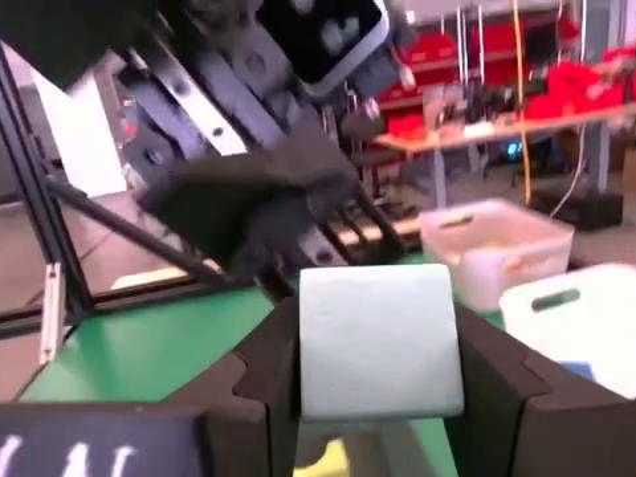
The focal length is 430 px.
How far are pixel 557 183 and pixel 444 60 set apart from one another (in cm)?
152.4

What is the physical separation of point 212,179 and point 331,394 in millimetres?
69

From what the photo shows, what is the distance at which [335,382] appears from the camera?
81mm

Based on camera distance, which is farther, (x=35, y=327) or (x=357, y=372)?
(x=35, y=327)

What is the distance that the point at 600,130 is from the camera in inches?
104.61

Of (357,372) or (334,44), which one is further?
(334,44)

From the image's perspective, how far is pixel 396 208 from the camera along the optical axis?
11.795ft

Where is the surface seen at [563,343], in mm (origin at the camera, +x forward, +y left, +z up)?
(410, -237, -102)

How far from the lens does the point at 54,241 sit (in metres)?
0.63

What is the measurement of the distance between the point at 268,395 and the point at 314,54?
14.5cm

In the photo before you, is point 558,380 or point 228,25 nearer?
point 558,380

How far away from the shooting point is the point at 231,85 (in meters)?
0.16

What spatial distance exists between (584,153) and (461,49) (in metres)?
1.76

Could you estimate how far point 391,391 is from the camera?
3.15 inches

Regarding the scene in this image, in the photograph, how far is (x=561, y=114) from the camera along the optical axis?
240.9cm

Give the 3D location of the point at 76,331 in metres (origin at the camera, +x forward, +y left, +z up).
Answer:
(0.633, 0.359, -0.139)

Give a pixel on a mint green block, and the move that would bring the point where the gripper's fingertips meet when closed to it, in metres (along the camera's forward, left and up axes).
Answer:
(376, 337), offset (-0.027, -0.001, 0.000)

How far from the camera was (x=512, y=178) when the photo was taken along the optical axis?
3.87m
